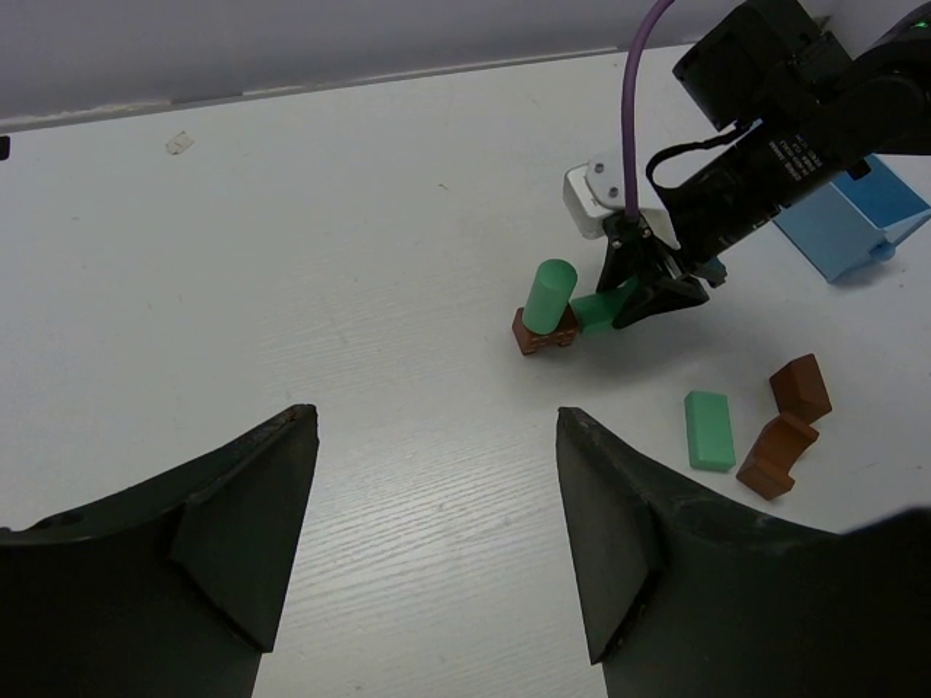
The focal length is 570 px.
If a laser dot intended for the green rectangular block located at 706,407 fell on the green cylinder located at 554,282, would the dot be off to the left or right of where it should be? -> Left.
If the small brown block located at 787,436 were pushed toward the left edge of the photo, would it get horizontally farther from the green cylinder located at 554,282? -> No.
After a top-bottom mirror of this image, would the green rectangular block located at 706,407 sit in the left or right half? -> Right.
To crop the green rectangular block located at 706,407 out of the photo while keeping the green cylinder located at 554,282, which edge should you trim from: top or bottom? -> Bottom.
